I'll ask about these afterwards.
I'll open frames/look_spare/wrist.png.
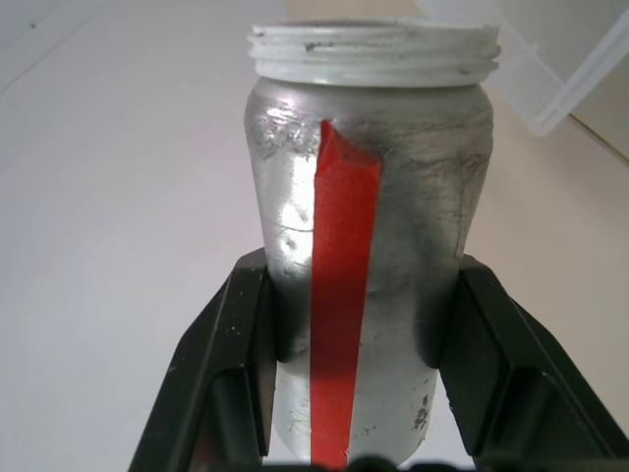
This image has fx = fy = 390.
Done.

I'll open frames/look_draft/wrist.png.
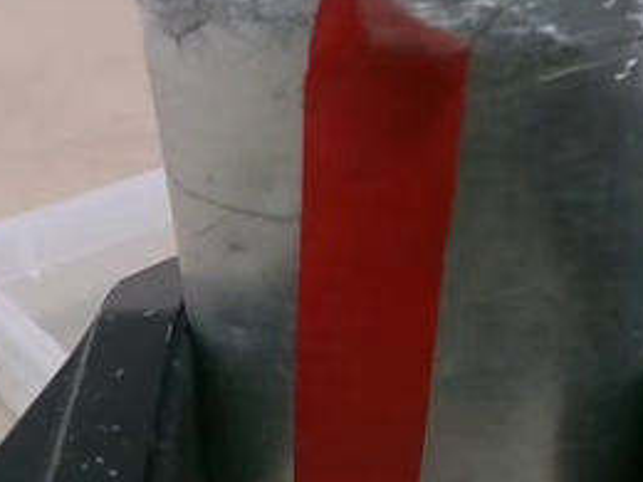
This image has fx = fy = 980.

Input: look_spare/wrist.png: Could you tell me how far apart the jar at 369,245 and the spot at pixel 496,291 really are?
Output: ~1.2 inches
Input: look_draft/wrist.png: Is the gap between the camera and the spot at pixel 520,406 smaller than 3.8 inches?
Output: yes
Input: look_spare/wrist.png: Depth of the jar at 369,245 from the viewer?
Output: ~2.5 inches
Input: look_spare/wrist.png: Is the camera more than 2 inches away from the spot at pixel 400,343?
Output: yes
